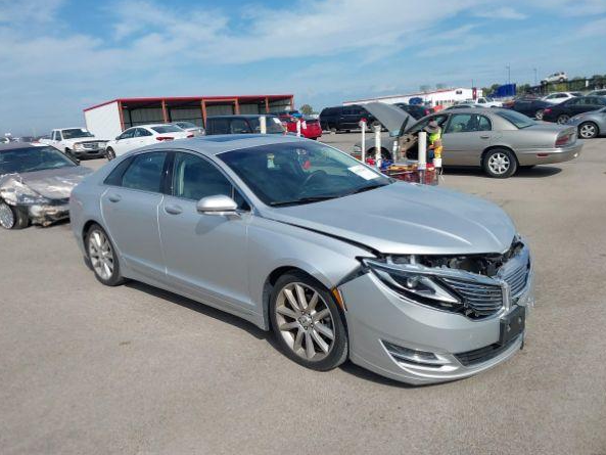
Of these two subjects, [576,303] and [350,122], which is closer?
[576,303]

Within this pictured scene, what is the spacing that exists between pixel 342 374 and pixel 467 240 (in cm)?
124

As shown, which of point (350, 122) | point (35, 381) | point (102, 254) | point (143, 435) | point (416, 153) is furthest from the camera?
point (350, 122)

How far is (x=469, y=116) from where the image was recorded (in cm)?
1153

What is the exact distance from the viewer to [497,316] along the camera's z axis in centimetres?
312

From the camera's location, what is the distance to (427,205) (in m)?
3.87

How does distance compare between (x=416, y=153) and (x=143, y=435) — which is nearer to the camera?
(x=143, y=435)

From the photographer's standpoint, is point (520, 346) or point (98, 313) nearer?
point (520, 346)

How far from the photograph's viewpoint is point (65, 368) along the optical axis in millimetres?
3825

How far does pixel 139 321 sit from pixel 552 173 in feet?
33.4

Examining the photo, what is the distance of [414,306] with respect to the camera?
2979mm

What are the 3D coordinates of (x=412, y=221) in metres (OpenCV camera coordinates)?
(0.75, -0.04, 3.44)

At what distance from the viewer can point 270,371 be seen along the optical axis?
360cm

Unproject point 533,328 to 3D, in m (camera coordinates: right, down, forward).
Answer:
(1.81, 0.79, 3.96)

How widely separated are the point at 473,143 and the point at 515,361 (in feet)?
28.6

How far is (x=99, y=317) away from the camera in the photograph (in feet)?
15.6

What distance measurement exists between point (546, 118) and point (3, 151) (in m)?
22.3

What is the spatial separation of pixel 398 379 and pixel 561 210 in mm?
6022

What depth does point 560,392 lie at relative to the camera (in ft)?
10.3

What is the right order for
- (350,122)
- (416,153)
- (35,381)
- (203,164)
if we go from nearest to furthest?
(35,381) → (203,164) → (416,153) → (350,122)

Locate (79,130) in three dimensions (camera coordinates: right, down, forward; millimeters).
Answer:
(-12299, -5339, 27901)

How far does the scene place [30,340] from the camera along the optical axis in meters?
4.36

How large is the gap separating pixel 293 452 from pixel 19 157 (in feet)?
29.8
